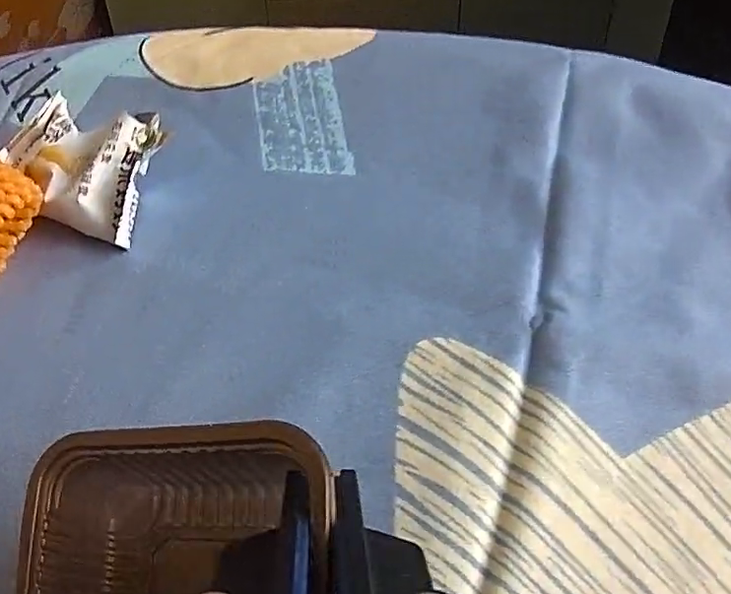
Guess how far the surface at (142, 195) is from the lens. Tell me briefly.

Roughly 23.1 centimeters.

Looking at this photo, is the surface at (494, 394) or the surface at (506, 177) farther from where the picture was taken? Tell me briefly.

The surface at (506, 177) is the more distant one.

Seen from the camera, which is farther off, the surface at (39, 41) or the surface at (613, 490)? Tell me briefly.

That's the surface at (39, 41).

